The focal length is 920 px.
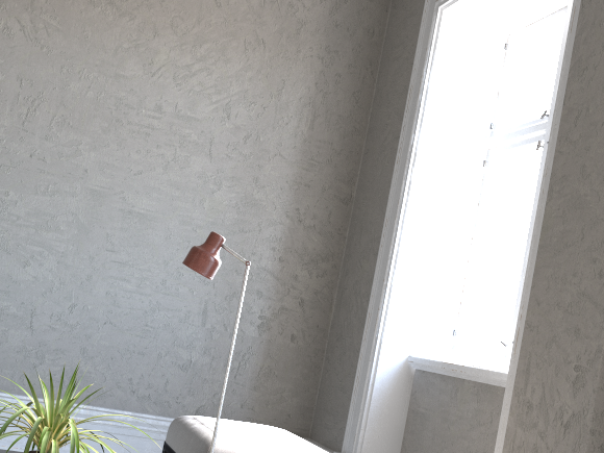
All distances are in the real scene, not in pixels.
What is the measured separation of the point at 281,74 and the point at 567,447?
11.3ft

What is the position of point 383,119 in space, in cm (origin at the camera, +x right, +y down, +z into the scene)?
(49, -64, 557)

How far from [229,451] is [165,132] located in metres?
2.53

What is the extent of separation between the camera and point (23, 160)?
5.19 m

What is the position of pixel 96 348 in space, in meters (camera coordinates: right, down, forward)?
(-1.16, 0.69, 5.24)

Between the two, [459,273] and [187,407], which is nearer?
[459,273]

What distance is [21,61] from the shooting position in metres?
5.22

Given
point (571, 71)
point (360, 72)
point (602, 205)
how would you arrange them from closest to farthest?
1. point (602, 205)
2. point (571, 71)
3. point (360, 72)

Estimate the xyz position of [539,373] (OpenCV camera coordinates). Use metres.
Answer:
(0.79, 0.49, 3.00)

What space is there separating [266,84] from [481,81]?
4.33 feet

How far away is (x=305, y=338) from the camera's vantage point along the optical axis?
561cm

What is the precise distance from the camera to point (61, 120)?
5266mm

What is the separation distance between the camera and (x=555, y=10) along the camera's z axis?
4.67 metres

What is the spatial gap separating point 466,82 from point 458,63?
113 mm

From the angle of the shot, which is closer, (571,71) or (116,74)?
(571,71)

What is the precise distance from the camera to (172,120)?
5453 mm

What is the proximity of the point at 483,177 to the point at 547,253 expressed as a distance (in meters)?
1.94

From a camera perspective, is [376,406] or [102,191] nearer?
[376,406]

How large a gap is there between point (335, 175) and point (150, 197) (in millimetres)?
1147

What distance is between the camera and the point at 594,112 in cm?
305

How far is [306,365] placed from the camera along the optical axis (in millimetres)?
5604

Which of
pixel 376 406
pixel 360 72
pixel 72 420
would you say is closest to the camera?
pixel 72 420

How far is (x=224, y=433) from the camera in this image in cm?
353
